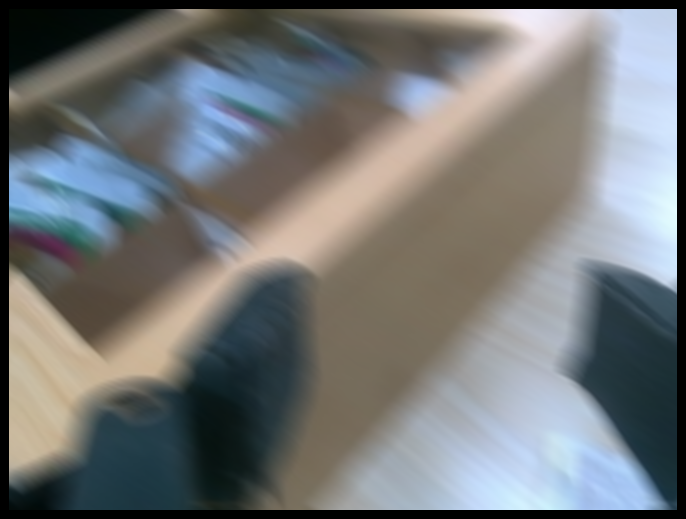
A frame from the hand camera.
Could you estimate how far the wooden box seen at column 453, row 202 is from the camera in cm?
16.3 cm
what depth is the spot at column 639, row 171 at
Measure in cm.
25.0 cm
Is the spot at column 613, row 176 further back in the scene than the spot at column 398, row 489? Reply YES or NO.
YES
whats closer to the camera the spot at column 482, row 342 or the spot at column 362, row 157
the spot at column 362, row 157
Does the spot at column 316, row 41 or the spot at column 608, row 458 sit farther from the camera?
the spot at column 316, row 41
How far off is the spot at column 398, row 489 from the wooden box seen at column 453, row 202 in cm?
9.7 cm
